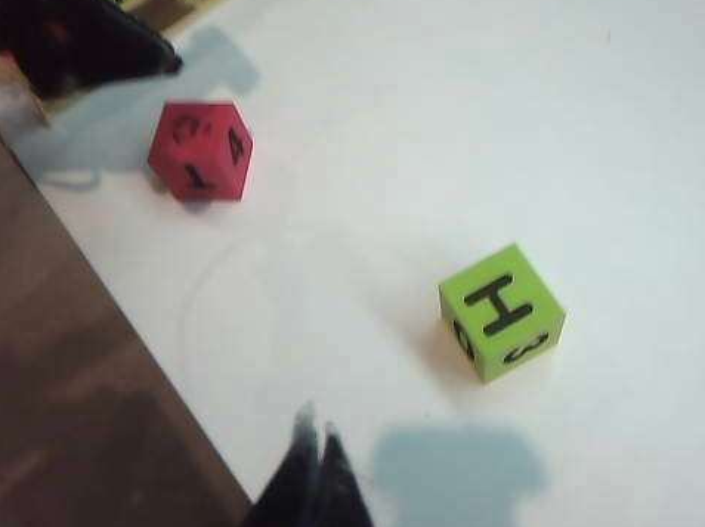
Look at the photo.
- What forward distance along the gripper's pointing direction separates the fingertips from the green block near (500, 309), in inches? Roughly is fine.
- Roughly 9in
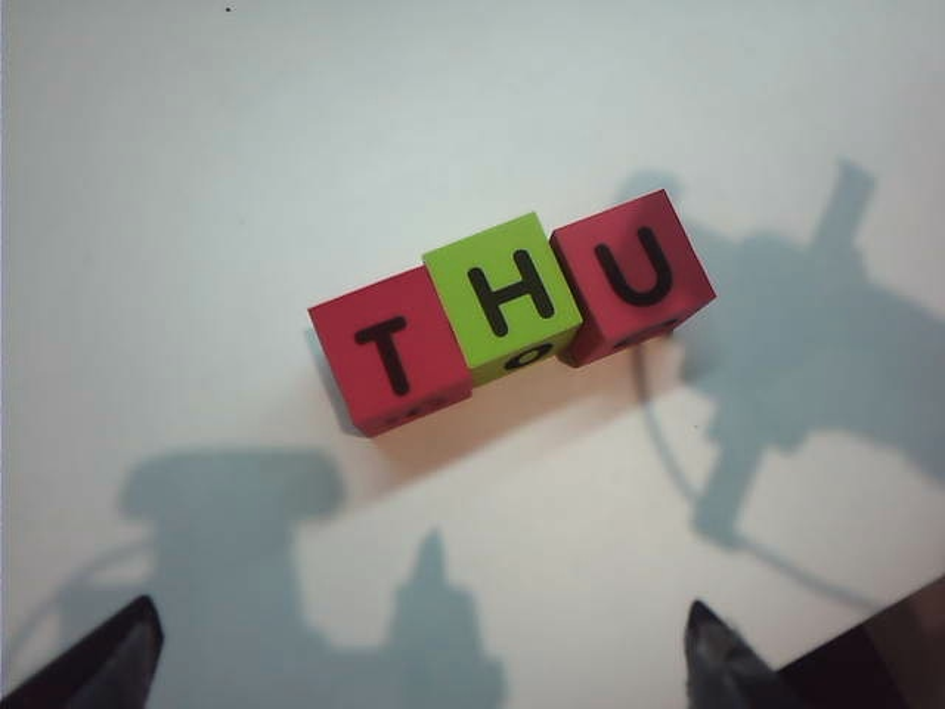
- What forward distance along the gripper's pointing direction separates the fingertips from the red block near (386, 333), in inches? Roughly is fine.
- Roughly 7in
